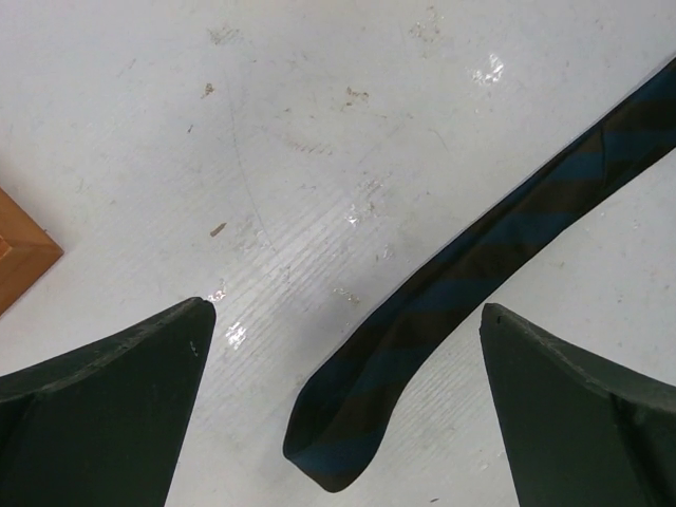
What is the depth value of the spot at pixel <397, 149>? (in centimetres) 30.3
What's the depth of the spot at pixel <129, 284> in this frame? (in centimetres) 29.9
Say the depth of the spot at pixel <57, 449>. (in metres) 0.076
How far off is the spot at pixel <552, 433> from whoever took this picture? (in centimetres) 9.0
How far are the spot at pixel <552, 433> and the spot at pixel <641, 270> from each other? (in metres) 0.264
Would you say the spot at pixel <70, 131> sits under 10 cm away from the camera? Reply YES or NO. NO.
